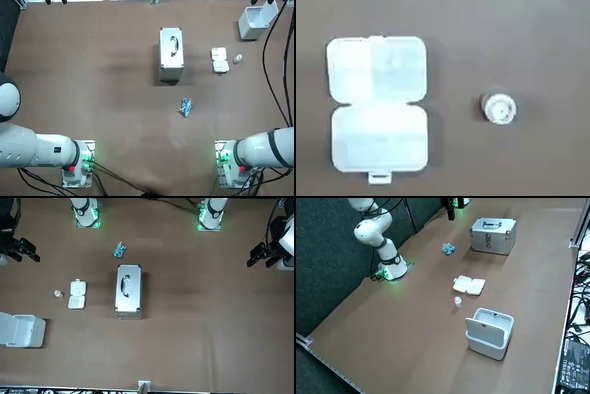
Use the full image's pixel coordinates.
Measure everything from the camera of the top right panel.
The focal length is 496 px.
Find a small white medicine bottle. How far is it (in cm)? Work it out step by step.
Position in the image: (501, 109)
Edges: (480, 108), (516, 108)
Size in the image = 516 - 480 = 36 px
Real size: about 3.9 cm
Depth = focal length * real size / size in the image = 496 * 3.9 / 36 = 53.7 cm
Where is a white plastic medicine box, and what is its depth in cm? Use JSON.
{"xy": [377, 105], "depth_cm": 56.8}
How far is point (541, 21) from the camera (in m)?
0.56
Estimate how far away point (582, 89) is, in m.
0.58
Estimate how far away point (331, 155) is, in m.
0.59
